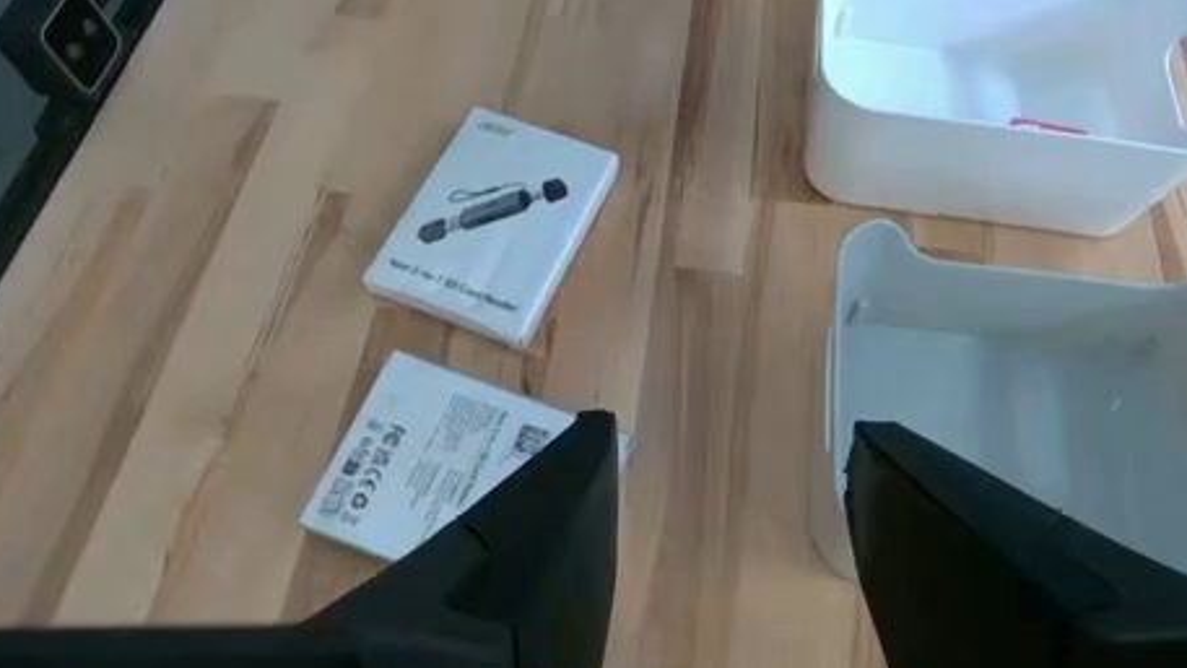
gripper aperture needed for the box @ (471, 261) (m)?
Answer: 0.086
